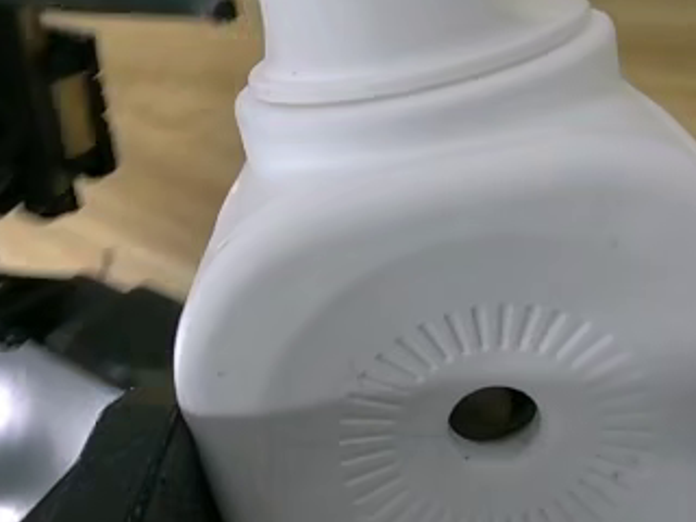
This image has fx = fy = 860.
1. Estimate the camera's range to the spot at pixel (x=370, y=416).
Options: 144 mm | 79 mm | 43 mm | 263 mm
79 mm
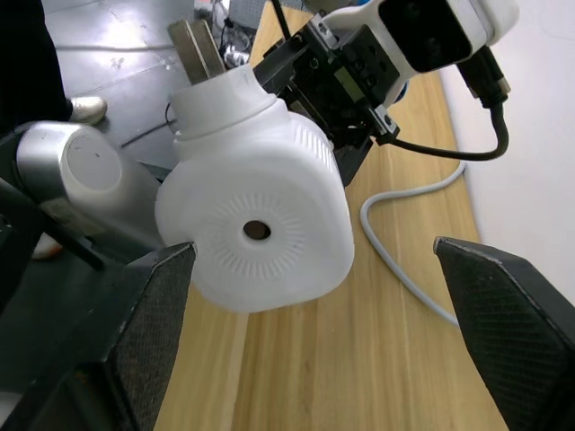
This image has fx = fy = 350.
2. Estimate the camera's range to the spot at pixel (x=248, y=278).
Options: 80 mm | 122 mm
122 mm
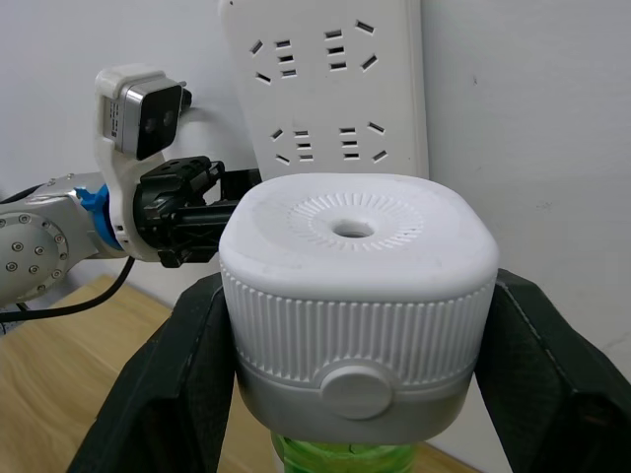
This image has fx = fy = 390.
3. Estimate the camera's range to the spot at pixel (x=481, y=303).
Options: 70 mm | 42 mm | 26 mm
70 mm
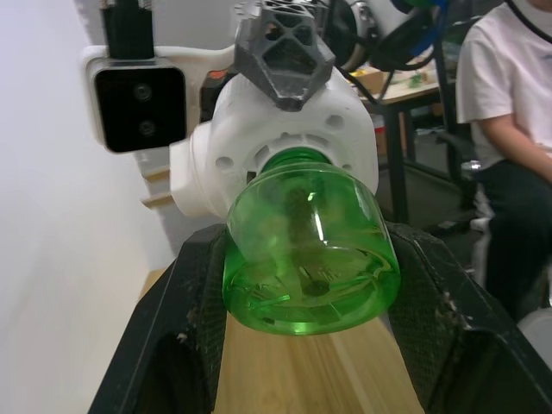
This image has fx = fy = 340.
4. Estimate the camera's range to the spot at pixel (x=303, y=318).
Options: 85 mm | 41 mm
85 mm
